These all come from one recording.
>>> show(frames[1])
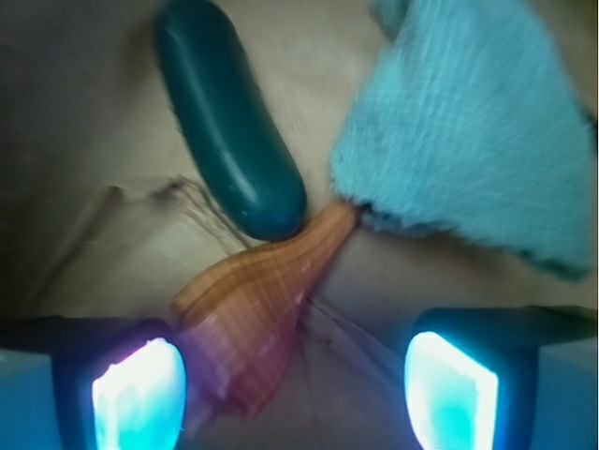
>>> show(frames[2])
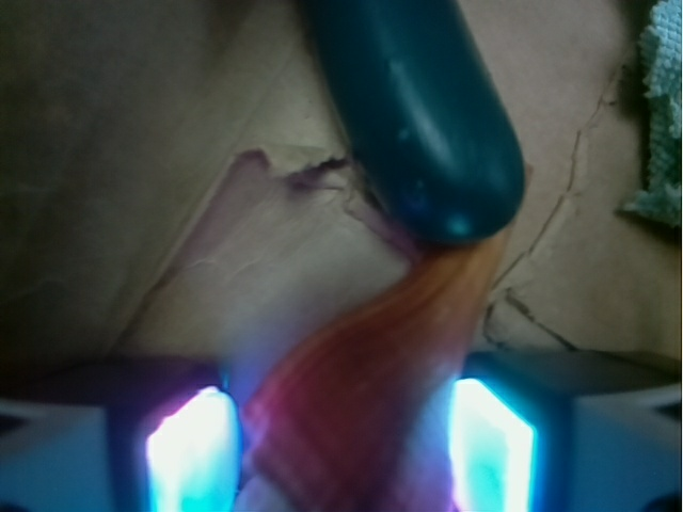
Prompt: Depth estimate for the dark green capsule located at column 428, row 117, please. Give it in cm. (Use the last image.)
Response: 5.6 cm

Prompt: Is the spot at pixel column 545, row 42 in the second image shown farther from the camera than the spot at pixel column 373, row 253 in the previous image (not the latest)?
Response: nope

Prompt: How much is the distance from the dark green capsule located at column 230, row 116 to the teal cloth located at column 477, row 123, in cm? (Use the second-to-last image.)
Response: 5.7 cm

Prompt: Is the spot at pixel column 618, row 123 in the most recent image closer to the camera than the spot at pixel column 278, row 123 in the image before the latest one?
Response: yep

